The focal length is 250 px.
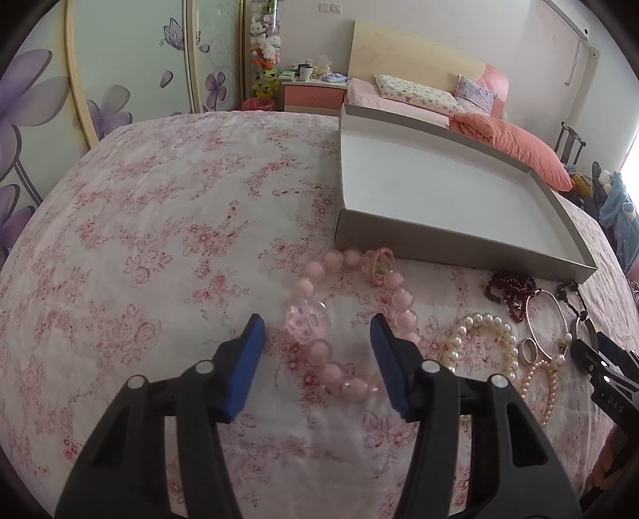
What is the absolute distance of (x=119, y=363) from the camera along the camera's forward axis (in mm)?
98

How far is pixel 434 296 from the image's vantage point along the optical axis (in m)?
0.15

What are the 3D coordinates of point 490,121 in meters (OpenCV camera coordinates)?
(0.903, -0.726, 0.893)

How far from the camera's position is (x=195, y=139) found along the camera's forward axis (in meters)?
0.25

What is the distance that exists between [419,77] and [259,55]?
1.29 m

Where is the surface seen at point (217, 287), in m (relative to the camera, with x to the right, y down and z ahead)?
(-0.060, 0.016, 0.137)

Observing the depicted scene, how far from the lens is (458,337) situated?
0.12 m

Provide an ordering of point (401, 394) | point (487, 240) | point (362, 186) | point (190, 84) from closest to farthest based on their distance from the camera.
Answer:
point (401, 394) → point (487, 240) → point (362, 186) → point (190, 84)

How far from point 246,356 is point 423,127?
12.73 inches

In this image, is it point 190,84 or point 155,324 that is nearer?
point 155,324

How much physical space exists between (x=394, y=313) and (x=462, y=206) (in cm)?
14.9

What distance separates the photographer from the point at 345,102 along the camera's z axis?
57.79 inches

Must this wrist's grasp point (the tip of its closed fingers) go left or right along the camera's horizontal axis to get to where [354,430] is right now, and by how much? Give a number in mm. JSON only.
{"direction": "right", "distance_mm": 18}

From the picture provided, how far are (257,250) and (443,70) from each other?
2270 mm

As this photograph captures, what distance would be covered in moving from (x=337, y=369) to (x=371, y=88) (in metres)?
1.91

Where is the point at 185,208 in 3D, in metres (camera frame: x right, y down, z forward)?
(-0.107, -0.042, 0.174)

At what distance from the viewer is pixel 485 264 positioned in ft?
0.52

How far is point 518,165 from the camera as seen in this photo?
0.890 feet

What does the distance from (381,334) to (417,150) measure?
25.7 cm

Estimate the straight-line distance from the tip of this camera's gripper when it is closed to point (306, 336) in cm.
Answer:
1.0

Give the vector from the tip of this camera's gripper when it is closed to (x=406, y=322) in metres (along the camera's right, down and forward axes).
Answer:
(0.050, 0.001, 0.000)

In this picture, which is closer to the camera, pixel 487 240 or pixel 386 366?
pixel 386 366

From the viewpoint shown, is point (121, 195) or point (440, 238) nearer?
point (440, 238)

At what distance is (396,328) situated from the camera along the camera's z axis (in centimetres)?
13.3

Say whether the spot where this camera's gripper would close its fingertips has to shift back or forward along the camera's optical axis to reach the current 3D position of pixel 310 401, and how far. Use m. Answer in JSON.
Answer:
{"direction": "back", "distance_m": 0.025}

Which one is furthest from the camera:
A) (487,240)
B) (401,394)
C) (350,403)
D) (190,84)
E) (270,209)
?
(190,84)

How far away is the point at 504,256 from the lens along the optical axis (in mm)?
146
